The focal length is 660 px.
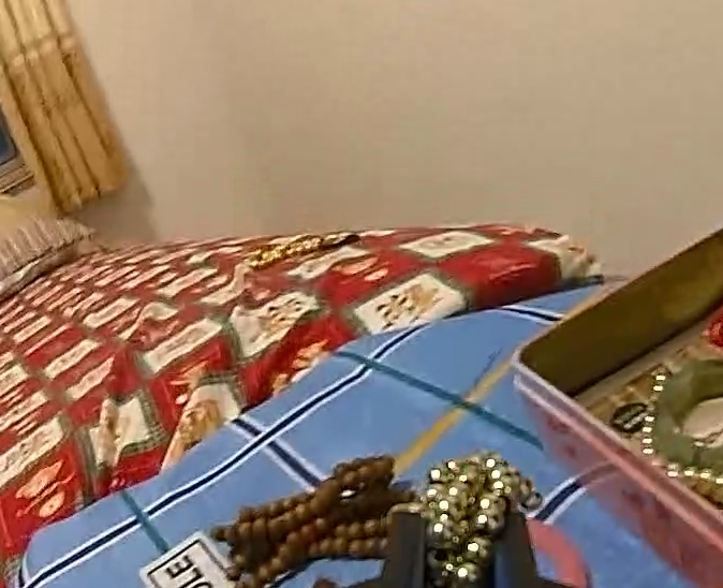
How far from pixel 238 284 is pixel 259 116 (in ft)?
5.22

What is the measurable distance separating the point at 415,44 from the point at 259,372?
51.79 inches

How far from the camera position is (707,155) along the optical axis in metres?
1.18

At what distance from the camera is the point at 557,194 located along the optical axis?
1498mm

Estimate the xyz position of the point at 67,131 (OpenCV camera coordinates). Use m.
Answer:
(-0.986, -0.554, 1.995)

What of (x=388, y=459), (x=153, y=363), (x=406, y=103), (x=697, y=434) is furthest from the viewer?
(x=406, y=103)

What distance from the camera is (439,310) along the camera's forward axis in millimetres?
476

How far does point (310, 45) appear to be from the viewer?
182.4 centimetres

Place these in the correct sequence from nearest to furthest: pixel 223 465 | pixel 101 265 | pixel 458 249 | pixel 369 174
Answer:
pixel 223 465 < pixel 458 249 < pixel 101 265 < pixel 369 174

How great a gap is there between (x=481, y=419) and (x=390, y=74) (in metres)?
1.51

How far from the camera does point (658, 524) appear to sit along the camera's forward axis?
7.12 inches

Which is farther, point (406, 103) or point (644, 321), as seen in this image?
point (406, 103)

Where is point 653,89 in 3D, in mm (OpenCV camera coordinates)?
(574, -429, 1193)

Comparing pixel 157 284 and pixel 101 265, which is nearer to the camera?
pixel 157 284

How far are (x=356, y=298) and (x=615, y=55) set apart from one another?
996 millimetres

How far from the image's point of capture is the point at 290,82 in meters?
1.96

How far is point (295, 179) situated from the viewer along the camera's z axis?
218.2cm

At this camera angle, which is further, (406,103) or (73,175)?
(73,175)

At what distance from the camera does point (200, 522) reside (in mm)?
297

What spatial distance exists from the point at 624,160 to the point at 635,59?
0.23 meters

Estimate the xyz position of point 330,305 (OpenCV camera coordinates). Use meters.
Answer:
(-0.024, 0.009, 0.525)

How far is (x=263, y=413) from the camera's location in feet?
1.20

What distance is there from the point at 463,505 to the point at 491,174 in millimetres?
1563
